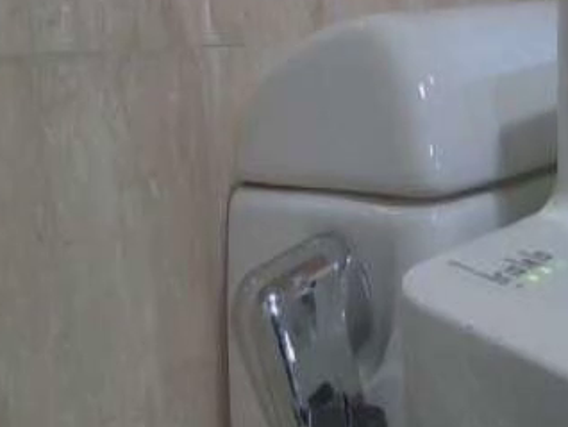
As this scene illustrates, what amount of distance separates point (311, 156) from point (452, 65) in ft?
0.271

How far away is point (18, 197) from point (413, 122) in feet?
0.655

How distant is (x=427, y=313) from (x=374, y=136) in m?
0.118

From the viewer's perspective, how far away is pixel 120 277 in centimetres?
33.3

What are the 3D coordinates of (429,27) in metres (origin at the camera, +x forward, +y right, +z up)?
(0.289, 0.074, 0.070)

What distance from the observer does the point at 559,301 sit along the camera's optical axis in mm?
171

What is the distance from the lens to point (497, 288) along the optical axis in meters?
0.180

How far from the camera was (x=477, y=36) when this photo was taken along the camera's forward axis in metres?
0.296

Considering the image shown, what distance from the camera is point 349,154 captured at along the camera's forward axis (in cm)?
29.4

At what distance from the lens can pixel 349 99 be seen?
11.54 inches

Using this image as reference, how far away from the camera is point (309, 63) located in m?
0.313

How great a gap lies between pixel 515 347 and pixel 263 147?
0.214 metres

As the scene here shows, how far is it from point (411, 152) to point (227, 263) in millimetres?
151

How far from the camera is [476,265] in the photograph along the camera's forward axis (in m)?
0.195

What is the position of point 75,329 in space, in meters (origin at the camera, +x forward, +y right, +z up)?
(0.318, -0.112, -0.047)

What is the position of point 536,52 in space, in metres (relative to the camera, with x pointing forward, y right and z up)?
(0.304, 0.136, 0.065)

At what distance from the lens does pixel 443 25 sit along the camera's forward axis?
0.295 metres

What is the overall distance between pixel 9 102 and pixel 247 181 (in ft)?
0.440
